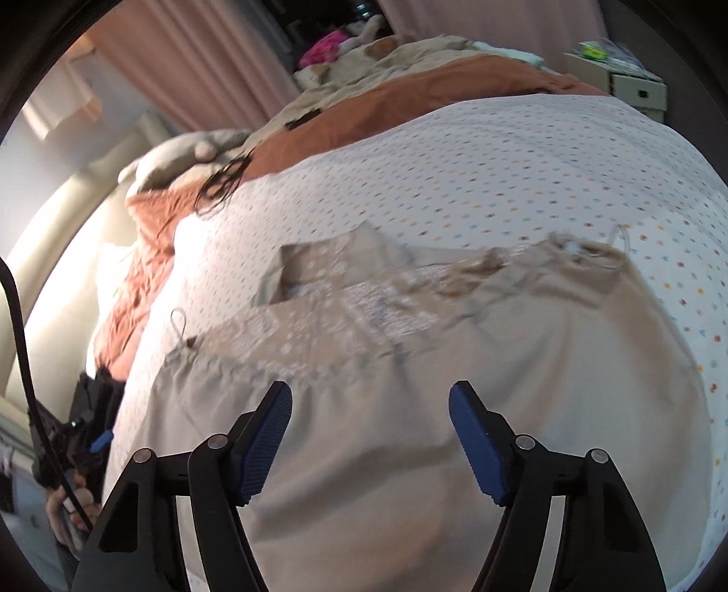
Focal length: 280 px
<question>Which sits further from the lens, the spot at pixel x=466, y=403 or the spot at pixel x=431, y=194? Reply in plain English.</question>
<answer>The spot at pixel x=431, y=194 lies farther out.</answer>
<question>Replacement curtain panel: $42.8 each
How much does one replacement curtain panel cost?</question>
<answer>One replacement curtain panel costs $42.8.</answer>
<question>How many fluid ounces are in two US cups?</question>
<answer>16 fluid ounces</answer>
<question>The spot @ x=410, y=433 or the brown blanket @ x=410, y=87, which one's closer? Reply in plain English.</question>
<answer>It looks like the spot @ x=410, y=433 is nearer.</answer>
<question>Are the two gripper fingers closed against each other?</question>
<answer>No, they are apart.</answer>
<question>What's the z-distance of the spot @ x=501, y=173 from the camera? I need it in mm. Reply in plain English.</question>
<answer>Depth: 314 mm.</answer>
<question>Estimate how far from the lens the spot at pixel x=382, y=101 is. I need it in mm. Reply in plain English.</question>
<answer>Maybe 494 mm.</answer>
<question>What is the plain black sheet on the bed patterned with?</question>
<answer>The sheet isn't plain black; it's white with small colored spots.</answer>
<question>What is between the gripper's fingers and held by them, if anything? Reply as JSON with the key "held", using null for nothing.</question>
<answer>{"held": null}</answer>
